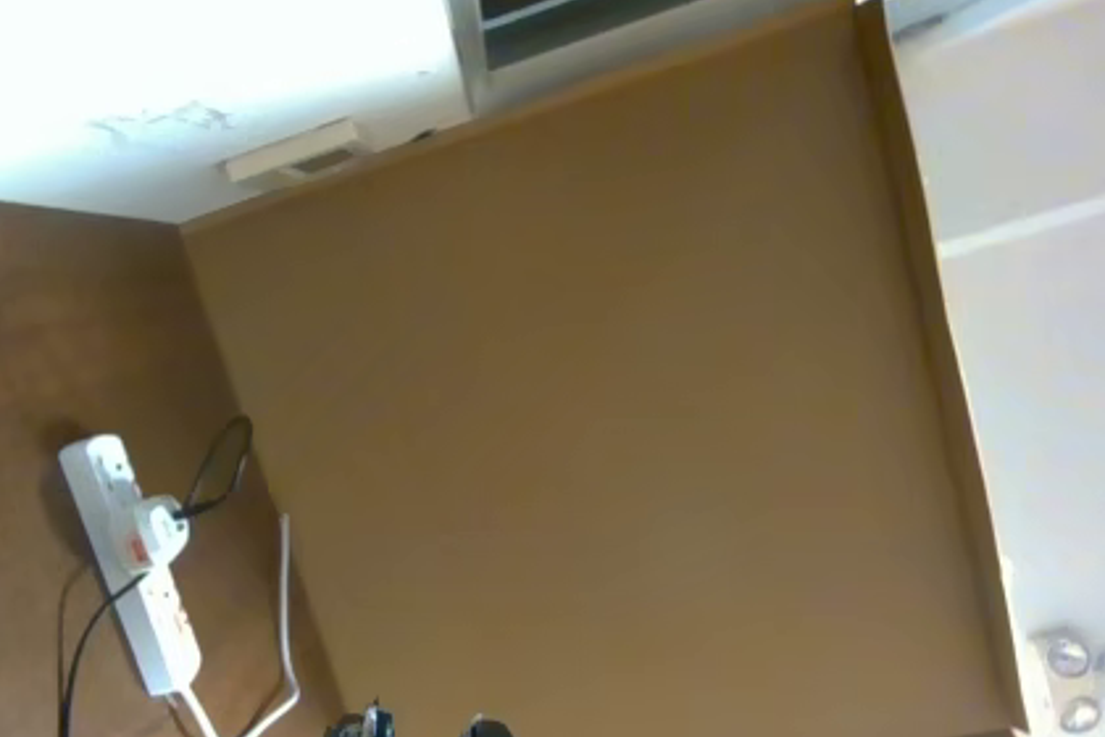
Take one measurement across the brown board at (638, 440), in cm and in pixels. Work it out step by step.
Real size: about 76.3 cm
Edges: (294, 518), (956, 370)
Size in pixels = sqrt((956 - 294)^2 + (518 - 370)^2) = 678 px
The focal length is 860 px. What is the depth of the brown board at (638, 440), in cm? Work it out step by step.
Depth = focal length * real size / size in pixels = 860 * 76.3 / 678 = 96.8 cm
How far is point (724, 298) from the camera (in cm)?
93.6
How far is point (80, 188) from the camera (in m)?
0.684
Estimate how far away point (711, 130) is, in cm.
90.5
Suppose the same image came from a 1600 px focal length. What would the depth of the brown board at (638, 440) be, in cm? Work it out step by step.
Depth = focal length * real size / size in pixels = 1600 * 76.3 / 678 = 180.1 cm
